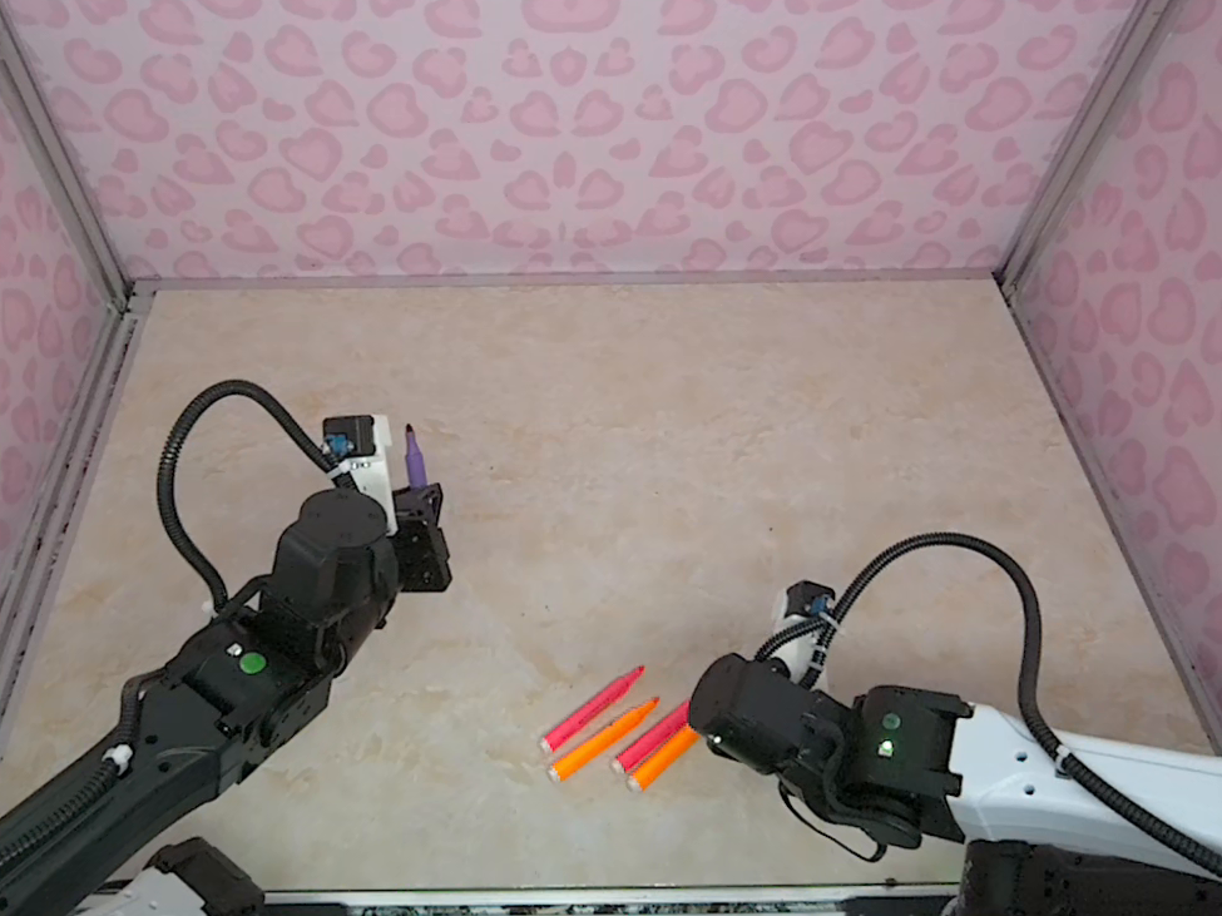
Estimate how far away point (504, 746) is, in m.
0.856
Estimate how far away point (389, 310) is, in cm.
121.4
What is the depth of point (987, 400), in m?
1.109
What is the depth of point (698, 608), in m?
0.943
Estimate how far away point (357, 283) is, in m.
1.241
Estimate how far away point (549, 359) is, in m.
1.161
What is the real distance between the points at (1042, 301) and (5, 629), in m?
1.294
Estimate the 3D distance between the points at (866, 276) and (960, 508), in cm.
36.6
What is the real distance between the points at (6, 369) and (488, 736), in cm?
65.6
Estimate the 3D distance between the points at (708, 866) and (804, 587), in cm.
26.1
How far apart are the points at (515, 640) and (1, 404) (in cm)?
61.7
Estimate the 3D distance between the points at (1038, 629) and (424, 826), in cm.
52.1
